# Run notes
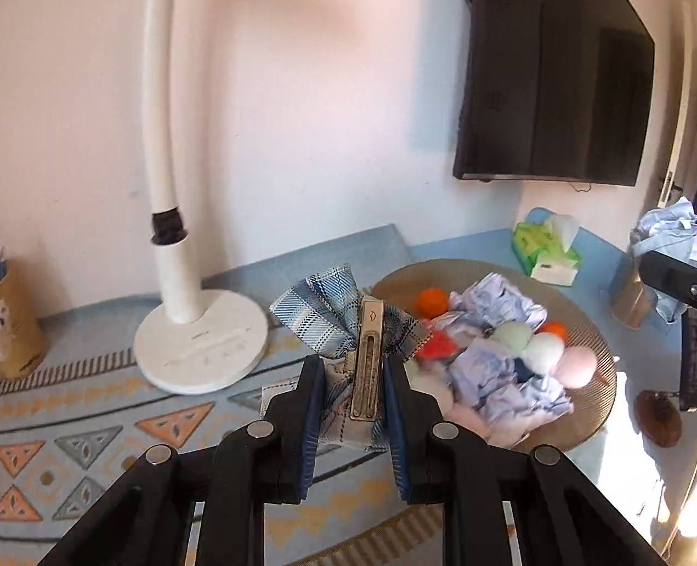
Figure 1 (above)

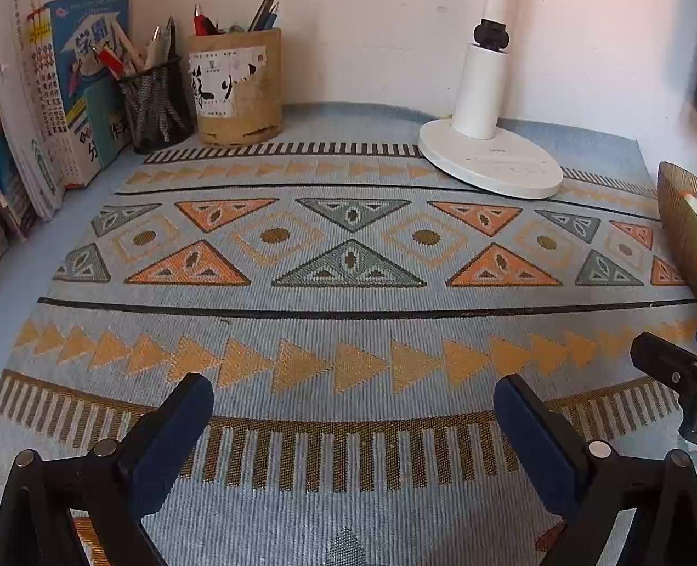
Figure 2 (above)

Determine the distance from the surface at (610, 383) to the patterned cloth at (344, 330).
I get 15.9 cm.

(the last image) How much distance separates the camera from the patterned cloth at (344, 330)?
Close to 17.0 cm.

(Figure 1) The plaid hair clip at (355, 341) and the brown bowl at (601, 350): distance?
It comes to 31.1 cm.

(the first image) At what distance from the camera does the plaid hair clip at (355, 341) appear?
I'd say 13.1 cm.

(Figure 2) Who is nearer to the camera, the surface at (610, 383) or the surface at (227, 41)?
Should be the surface at (610, 383).

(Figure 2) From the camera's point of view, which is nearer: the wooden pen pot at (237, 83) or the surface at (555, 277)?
The surface at (555, 277) sits closer.

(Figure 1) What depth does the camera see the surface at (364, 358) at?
The surface at (364, 358) sits about 12.4 cm away.

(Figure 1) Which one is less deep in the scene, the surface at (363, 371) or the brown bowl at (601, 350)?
The surface at (363, 371) is closest.

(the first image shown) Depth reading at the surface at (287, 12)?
I'd say 29.7 cm.

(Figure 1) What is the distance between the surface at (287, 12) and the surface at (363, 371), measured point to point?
Roughly 39.8 cm.

